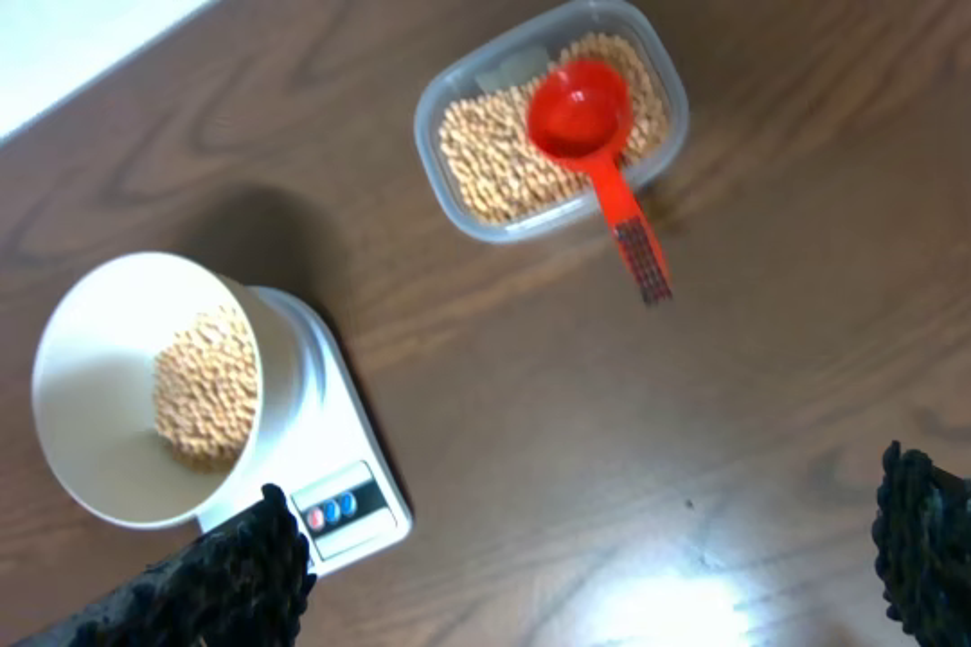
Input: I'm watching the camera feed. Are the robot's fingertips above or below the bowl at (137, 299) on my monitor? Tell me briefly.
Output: In the image, the robot's fingertips are below the bowl at (137, 299).
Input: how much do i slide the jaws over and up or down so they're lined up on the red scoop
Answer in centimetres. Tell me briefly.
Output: Approximately 0.5 cm to the right and 4.2 cm up.
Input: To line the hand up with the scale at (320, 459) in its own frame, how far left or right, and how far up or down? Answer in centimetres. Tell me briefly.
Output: Move 17.9 cm to the left and 19.1 cm down.
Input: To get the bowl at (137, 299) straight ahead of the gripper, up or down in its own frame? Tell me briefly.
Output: The gripper should go down.
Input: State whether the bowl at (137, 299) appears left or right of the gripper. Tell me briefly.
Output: It's left for the bowl at (137, 299).
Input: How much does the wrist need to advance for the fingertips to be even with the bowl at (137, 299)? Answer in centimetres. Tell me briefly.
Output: Estimated 28.9 cm.
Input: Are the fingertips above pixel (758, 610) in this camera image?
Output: Yes.
